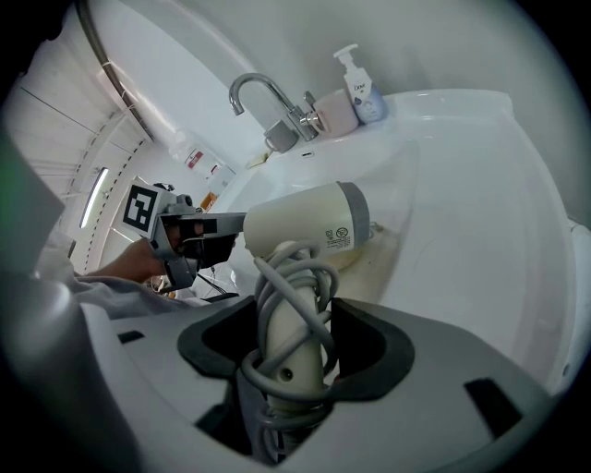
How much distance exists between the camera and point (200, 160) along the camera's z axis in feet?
3.71

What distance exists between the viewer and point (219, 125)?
653mm

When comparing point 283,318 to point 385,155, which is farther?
point 385,155

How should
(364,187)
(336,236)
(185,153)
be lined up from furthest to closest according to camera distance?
(185,153)
(364,187)
(336,236)

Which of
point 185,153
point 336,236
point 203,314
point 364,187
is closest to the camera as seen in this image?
point 203,314

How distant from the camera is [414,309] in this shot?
91 mm

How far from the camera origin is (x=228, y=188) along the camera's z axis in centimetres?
68.8

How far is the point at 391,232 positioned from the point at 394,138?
0.19m

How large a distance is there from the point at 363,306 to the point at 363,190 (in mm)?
332

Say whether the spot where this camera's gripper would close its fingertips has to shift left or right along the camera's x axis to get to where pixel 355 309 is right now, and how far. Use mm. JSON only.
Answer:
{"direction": "right", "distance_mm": 39}

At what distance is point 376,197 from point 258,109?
0.60m

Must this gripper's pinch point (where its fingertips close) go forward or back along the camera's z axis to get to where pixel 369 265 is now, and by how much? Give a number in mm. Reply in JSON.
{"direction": "forward", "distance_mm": 129}

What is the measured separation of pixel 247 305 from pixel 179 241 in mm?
160

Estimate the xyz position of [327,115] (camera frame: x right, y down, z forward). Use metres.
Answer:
(0.070, -0.258, 0.253)

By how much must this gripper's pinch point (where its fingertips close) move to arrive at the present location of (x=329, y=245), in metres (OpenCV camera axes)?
(0.034, -0.042, 0.005)

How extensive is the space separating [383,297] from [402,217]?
0.20 meters

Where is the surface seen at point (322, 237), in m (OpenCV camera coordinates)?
(0.021, 0.005, 0.109)

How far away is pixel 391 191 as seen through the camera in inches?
10.79

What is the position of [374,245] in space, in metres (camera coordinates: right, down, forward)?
(0.152, 0.026, 0.249)

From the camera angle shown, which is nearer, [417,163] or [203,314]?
[203,314]

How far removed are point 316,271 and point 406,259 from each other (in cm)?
10.2

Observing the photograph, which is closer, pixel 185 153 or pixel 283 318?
pixel 283 318

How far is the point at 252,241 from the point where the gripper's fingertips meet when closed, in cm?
5.5

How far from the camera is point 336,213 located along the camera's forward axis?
104 millimetres

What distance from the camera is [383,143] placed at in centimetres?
23.4

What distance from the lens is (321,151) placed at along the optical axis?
0.36 meters

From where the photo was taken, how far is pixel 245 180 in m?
0.61
